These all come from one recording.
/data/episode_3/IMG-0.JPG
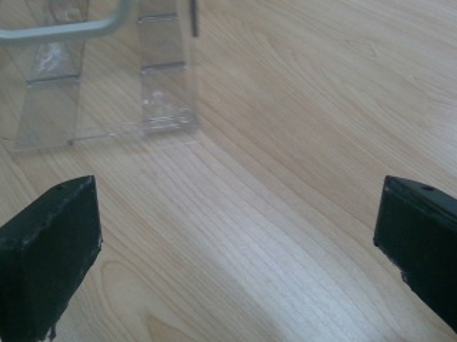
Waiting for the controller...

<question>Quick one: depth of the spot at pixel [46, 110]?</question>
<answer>Roughly 250 millimetres</answer>
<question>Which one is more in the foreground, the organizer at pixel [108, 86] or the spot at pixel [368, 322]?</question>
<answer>The spot at pixel [368, 322]</answer>
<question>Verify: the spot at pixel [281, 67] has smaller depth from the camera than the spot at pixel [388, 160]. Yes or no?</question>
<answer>No</answer>
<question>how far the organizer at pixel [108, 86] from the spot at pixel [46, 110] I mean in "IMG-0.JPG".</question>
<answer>Roughly 55 millimetres</answer>
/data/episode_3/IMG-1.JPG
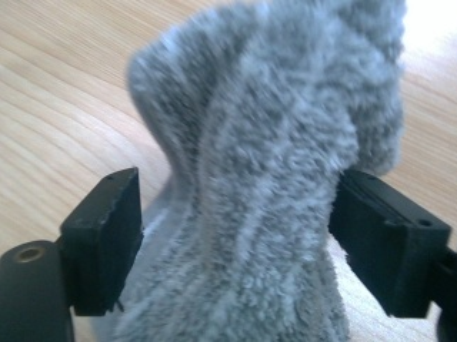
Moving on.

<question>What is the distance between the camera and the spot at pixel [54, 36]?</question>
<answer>Roughly 193 millimetres</answer>
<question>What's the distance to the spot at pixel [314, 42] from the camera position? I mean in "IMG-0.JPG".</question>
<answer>Roughly 299 millimetres</answer>
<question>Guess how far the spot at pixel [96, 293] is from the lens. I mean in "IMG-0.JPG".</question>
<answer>Roughly 176 millimetres</answer>
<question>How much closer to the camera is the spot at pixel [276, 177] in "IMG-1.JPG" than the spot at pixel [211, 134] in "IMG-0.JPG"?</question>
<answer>167 millimetres</answer>
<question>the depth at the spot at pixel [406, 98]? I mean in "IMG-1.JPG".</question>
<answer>Roughly 182 millimetres</answer>
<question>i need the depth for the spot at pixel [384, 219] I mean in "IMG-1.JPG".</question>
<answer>Roughly 73 millimetres</answer>
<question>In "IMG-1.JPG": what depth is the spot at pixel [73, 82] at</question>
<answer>Roughly 178 millimetres</answer>
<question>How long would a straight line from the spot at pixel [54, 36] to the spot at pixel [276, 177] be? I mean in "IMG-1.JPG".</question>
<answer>Roughly 195 millimetres</answer>
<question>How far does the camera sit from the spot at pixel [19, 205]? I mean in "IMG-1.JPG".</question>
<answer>Roughly 147 millimetres</answer>
